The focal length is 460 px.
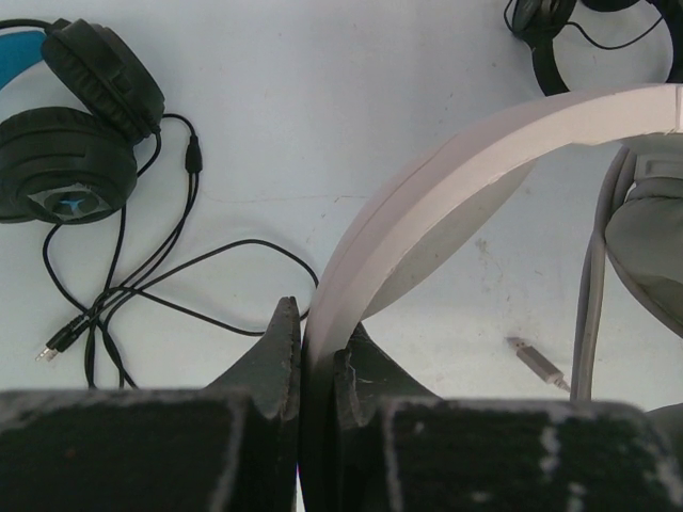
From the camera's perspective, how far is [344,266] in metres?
0.103

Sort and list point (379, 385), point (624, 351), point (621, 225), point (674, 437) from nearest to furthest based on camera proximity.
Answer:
point (379, 385)
point (621, 225)
point (674, 437)
point (624, 351)

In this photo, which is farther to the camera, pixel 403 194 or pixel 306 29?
pixel 306 29

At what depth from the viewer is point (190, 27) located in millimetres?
452

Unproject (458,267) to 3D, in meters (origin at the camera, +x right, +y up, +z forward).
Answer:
(0.104, -0.010, 0.414)

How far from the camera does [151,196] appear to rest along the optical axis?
0.411 m

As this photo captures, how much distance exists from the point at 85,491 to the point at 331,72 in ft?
1.520

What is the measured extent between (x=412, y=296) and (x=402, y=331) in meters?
0.032

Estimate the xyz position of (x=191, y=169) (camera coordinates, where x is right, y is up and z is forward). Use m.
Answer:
(-0.137, 0.079, 0.414)

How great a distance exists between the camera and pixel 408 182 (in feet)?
0.337

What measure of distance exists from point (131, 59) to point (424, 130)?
260mm

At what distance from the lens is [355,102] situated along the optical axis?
0.444 m

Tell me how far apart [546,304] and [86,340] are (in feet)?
1.305

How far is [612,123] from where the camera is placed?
0.096 meters

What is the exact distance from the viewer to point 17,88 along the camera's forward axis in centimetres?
42.5

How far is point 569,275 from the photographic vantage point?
0.418 meters

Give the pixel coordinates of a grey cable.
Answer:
(592, 289)

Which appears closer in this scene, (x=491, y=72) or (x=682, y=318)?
(x=682, y=318)

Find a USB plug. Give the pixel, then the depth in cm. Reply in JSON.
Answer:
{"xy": [538, 364], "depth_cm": 39.8}
